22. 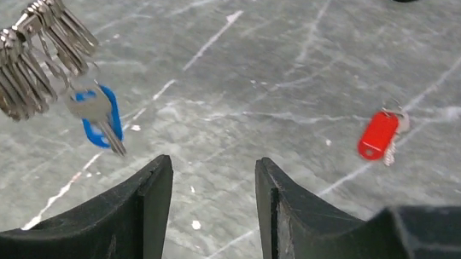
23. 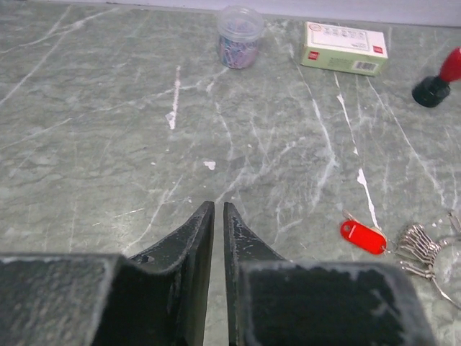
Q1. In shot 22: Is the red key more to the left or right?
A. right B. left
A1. A.

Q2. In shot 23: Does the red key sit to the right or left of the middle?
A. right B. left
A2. A.

